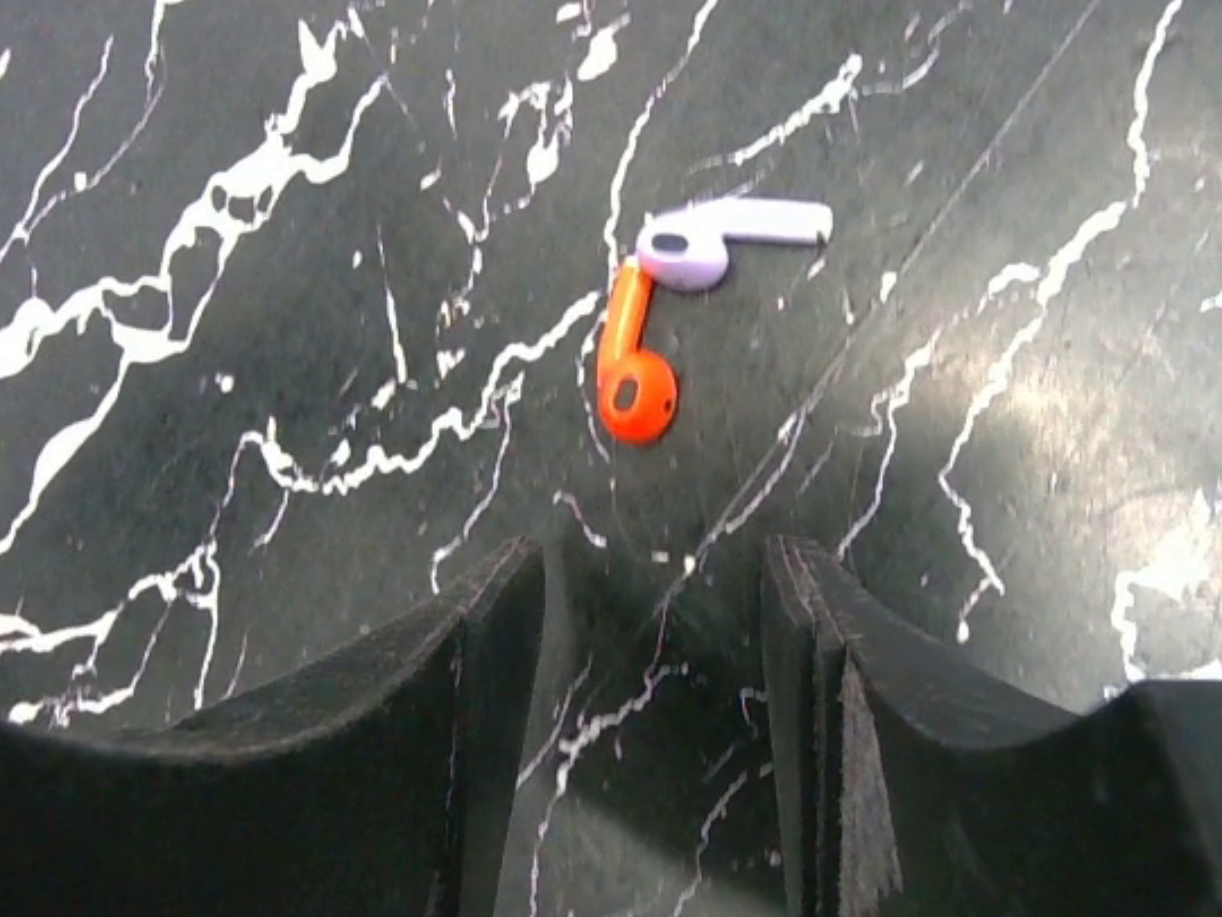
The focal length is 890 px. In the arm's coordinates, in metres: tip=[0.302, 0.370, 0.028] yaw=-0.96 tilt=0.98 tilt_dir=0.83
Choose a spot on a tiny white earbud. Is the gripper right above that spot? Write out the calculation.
Tiny white earbud: pixel (682, 250)
Where the gripper would land: (671, 550)
Error right in the picture: about 0.007 m
Error up in the picture: about 0.049 m
Picture right, in the arm's axes = (cos(yaw), sin(yaw)) = (cos(-0.96), sin(-0.96)) = (0.574, -0.819)
Picture up, in the arm's axes = (-sin(yaw), cos(yaw)) = (0.819, 0.574)
Move = error right * picture right + error up * picture up = 0.007 * (0.574, -0.819) + 0.049 * (0.819, 0.574) = (0.044, 0.022) m
Goal = tip + move = (0.302, 0.370) + (0.044, 0.022) = (0.346, 0.392) m
Length of the move = sqrt(0.044^2 + 0.022^2) = 0.049 m
Lined up (within 0.02 m)? 0.049 >= 0.02, so no
